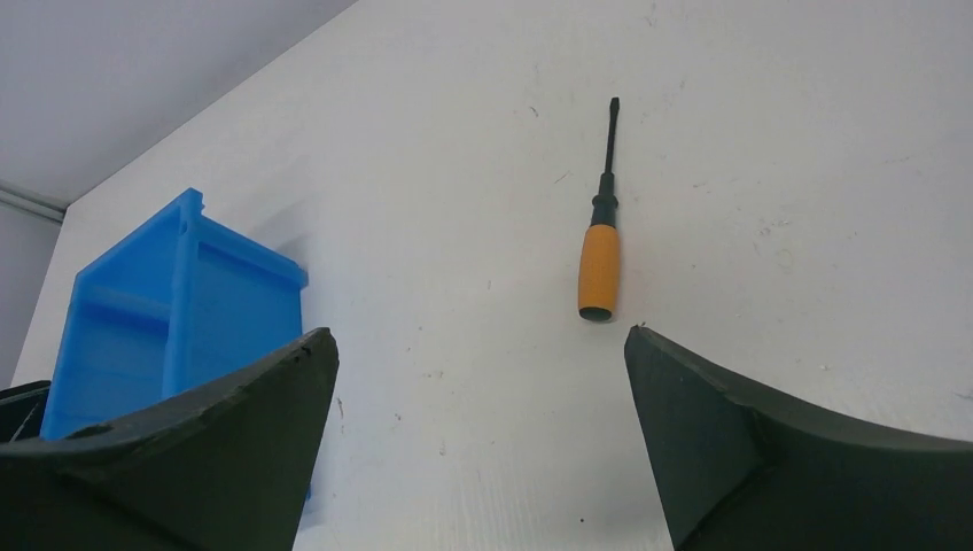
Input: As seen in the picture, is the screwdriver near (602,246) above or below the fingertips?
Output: above
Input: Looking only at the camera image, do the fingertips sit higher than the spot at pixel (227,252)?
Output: nope
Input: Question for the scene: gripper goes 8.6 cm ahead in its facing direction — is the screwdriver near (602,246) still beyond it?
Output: yep
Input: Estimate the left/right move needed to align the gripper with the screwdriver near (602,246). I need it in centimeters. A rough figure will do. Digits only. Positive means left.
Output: -7
